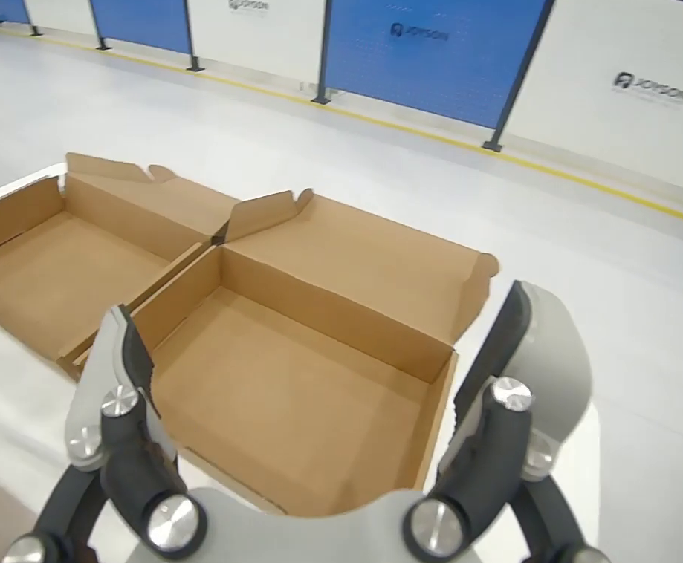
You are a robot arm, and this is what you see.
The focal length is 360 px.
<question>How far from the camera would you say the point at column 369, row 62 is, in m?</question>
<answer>2.752 meters.</answer>
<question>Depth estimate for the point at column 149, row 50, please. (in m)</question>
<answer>Roughly 3.660 meters.</answer>
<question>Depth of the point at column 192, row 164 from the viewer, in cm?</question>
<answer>The point at column 192, row 164 sits about 212.0 centimeters away.</answer>
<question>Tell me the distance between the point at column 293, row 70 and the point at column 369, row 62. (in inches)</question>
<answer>Roughly 28.1 inches.</answer>
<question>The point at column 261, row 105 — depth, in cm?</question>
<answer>It's about 292.8 centimeters away.</answer>
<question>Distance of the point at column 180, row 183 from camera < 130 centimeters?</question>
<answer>Yes.</answer>
